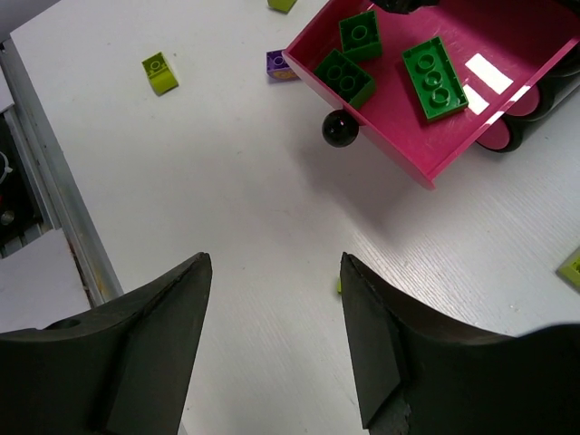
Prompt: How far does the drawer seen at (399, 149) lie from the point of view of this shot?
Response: 25.2 centimetres

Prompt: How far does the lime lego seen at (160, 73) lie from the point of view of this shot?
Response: 47.5 centimetres

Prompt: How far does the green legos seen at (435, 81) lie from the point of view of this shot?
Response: 27.9 centimetres

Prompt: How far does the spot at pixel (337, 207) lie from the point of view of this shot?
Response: 39.5 centimetres

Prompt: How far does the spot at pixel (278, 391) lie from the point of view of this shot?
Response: 34.7 centimetres

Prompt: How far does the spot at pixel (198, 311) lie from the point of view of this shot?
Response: 13.1 centimetres

